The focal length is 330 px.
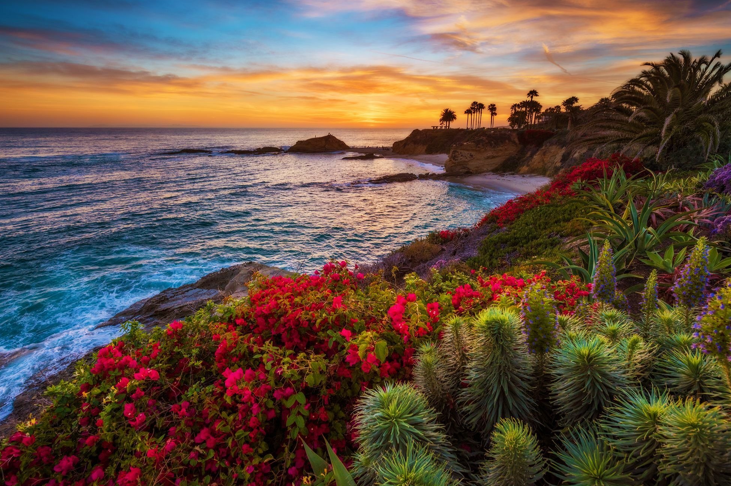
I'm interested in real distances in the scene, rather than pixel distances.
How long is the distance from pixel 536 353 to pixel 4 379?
36.4 feet

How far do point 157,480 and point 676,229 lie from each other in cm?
857

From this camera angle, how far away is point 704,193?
733 centimetres

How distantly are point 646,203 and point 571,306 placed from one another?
334 cm

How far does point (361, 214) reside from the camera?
25.5 m

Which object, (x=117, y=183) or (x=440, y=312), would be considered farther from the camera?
(x=117, y=183)

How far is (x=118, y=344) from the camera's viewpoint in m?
3.78

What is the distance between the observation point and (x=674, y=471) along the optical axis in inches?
43.8

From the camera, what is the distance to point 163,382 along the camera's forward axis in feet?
10.8

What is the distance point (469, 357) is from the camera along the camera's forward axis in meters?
2.06

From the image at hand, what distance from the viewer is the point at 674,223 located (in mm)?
5337

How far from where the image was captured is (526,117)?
7523 centimetres

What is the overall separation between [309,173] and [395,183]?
621 inches

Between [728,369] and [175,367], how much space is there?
4.35m

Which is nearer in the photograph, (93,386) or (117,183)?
(93,386)

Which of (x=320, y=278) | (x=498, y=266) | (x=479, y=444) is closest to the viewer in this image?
(x=479, y=444)

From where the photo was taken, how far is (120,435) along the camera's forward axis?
2.93 meters

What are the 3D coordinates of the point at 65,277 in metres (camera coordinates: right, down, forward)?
(-12.99, 1.48, 14.09)

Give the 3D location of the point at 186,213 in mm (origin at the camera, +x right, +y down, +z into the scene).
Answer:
(-13709, -2287, 25025)

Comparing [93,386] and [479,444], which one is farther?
[93,386]

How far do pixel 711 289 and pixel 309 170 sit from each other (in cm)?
5229

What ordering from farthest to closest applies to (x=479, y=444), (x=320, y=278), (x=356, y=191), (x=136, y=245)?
(x=356, y=191) → (x=136, y=245) → (x=320, y=278) → (x=479, y=444)

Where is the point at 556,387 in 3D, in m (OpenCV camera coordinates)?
(0.98, 0.74, 1.68)
